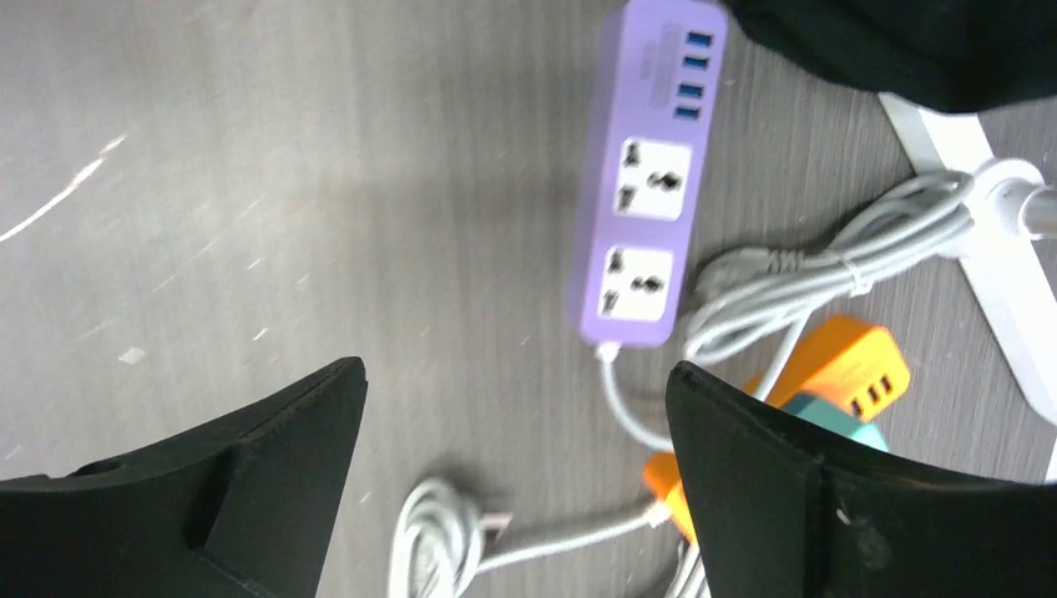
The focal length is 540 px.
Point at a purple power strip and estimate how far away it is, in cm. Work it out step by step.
Position in the image: (662, 34)
Edges: (584, 162), (699, 180)
Size in pixels = √((699 - 584)² + (180 - 162)²) = 116 px
Physical size ≈ 5.4 cm
Distance = focal length × physical size / size in pixels = 540 × 5.4 / 116 = 25.1 cm
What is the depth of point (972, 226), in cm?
28.3
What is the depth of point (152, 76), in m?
0.225
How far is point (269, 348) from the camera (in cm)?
26.3
